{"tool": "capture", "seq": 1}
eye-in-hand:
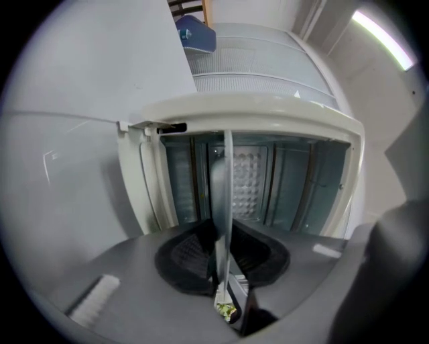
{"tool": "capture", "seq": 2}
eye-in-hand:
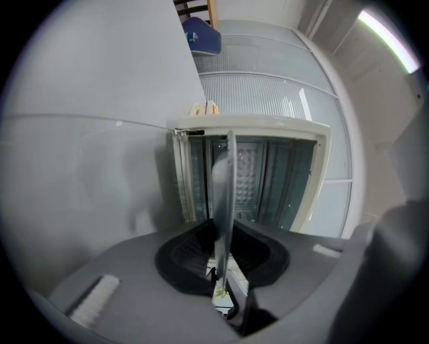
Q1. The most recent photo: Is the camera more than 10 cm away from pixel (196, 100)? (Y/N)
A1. Y

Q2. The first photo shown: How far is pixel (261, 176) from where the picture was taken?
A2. Estimated at 31.4 cm.

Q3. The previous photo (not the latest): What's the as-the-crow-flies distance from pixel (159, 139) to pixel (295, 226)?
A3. Roughly 25.9 cm.

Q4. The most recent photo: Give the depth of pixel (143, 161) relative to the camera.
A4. Approximately 9.8 cm.

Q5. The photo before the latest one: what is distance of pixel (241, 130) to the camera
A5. About 7.5 cm.

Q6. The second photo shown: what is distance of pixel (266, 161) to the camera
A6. About 32.1 cm from the camera.

